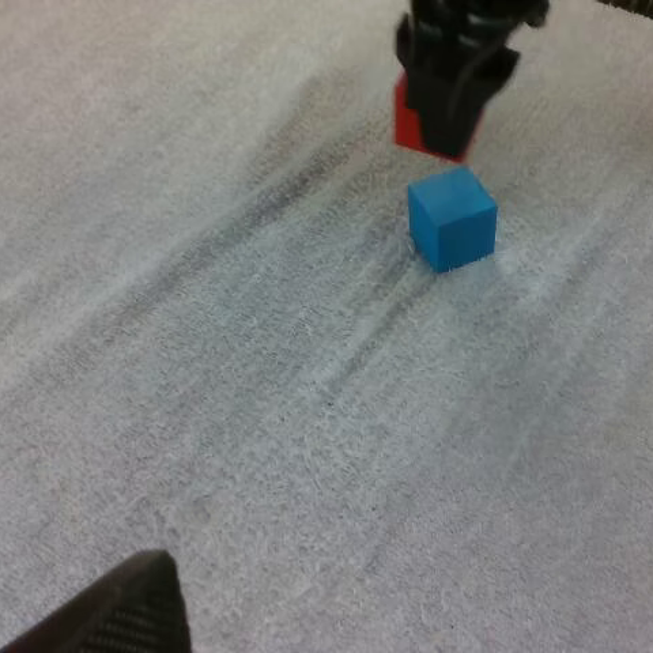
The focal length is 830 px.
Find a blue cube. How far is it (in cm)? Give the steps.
Location: (452, 218)
Edge pixels: (435, 174), (469, 262)
Apparent size = sqrt((469 - 435)**2 + (262 - 174)**2) = 94 px
Physical size ~ 5.1 cm
Distance from the camera = focal length * physical size / apparent size = 830 * 5.1 / 94 = 45.0 cm
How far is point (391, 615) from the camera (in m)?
0.34
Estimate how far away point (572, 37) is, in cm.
59.8
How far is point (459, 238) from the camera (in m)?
0.45
